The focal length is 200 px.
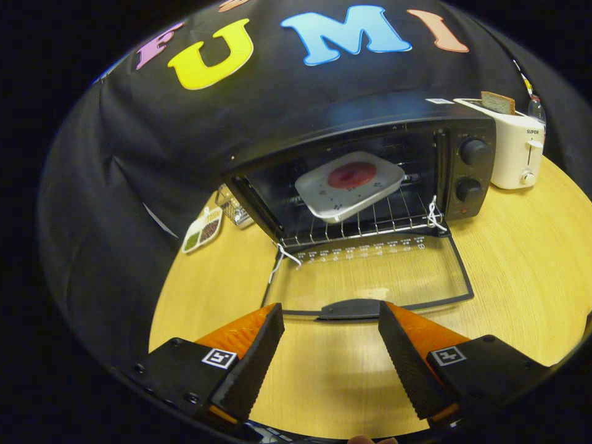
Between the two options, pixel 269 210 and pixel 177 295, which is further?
pixel 177 295

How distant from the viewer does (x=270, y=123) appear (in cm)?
57.0

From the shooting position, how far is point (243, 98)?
20.01 inches

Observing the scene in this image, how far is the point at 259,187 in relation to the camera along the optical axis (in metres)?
0.276

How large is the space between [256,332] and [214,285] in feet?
1.051

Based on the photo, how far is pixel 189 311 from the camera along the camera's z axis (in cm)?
33.8

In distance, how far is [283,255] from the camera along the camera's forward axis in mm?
307

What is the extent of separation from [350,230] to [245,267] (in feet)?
0.742

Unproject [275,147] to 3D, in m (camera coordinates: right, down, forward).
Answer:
(-0.026, -0.096, 0.209)

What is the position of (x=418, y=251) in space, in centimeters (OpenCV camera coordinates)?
(16.9, 4.8, 23.6)

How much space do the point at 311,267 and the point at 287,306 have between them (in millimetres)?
77

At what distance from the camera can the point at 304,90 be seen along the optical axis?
483 millimetres

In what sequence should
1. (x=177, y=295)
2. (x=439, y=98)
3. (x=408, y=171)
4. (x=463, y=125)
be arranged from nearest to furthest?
1. (x=463, y=125)
2. (x=439, y=98)
3. (x=408, y=171)
4. (x=177, y=295)

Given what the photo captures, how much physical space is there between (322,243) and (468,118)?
0.966 feet

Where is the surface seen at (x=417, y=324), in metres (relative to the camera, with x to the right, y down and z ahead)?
(0.070, 0.073, 0.088)

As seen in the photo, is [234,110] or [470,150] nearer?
[470,150]

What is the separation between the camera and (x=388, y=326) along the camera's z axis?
0.349 feet

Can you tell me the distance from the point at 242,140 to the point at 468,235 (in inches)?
27.28

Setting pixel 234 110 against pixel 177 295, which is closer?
pixel 177 295

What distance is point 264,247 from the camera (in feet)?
1.318

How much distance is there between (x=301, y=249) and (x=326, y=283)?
0.078m

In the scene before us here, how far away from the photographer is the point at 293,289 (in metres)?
0.277

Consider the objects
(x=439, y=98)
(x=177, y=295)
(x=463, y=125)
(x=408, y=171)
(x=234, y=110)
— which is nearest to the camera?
(x=463, y=125)
